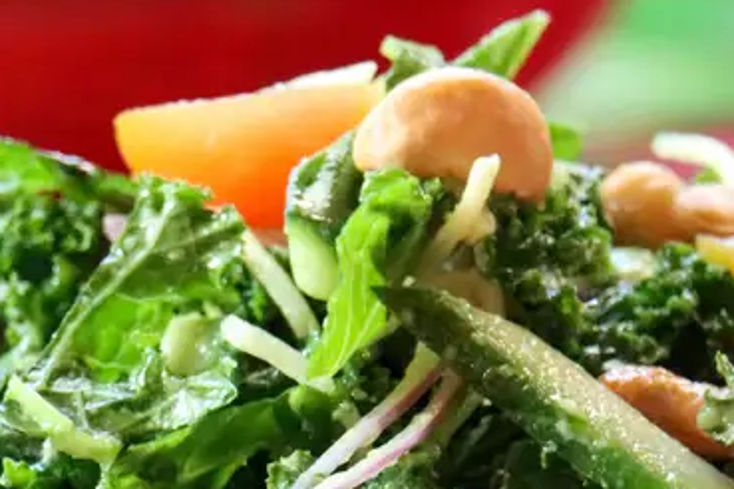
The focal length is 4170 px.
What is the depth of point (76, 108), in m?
0.788
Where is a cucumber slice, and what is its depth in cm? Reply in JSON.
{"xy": [613, 438], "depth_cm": 45.7}
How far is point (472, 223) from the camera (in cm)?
46.7
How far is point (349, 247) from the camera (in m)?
0.461
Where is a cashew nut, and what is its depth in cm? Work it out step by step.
Location: (458, 132)
Edges: (365, 120), (550, 144)
Apparent size = sqrt((550 - 365)^2 + (144 - 120)^2) = 187 px
Real size ≈ 2.1 cm
Depth = focal length * real size / apparent size = 4170 * 2.1 / 187 = 46.8 cm
